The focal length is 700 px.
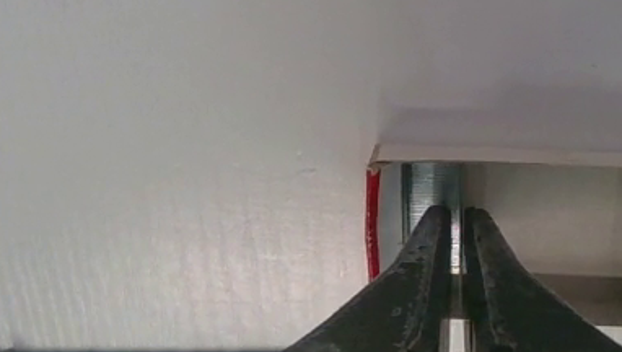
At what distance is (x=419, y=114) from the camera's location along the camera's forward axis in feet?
0.477

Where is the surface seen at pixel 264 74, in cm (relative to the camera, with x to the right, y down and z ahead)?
(-0.9, -2.1, 15.0)

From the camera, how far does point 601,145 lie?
0.138 metres

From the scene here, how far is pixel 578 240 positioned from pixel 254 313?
3.13 inches

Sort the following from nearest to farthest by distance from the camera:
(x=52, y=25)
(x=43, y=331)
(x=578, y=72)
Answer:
(x=578, y=72), (x=52, y=25), (x=43, y=331)

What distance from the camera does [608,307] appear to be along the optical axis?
0.488 ft

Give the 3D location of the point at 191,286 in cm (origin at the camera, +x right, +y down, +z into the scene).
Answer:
(-2.7, 2.6, 17.8)

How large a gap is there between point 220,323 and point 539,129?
92mm

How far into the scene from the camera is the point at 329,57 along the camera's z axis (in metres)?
0.145

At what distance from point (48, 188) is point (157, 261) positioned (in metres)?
0.029

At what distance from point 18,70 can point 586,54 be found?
0.393 ft

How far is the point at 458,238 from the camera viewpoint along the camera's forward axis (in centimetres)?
14.7

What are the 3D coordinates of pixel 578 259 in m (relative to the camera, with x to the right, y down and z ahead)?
(0.059, 0.019, 0.149)

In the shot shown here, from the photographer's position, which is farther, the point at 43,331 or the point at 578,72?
the point at 43,331

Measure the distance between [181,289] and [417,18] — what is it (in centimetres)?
8.8

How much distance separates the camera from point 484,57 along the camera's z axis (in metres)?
0.137

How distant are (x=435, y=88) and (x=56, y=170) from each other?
88mm

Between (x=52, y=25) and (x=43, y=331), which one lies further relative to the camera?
(x=43, y=331)

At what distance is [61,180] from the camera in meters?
0.174

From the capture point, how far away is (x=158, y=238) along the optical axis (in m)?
0.174

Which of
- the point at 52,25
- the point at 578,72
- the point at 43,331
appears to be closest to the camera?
the point at 578,72

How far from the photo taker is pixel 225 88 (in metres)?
0.154
